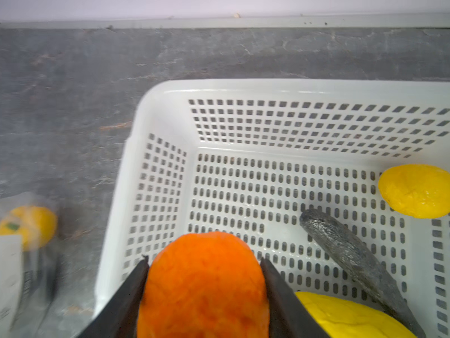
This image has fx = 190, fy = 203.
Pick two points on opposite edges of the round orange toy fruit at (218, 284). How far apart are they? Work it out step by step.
True span ≈ 4.8 cm
Edges: (145, 284), (265, 284)
Span in the image = 265 - 145 = 120 px
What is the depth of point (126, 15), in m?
0.38
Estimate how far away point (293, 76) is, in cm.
28.1
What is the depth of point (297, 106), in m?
0.18
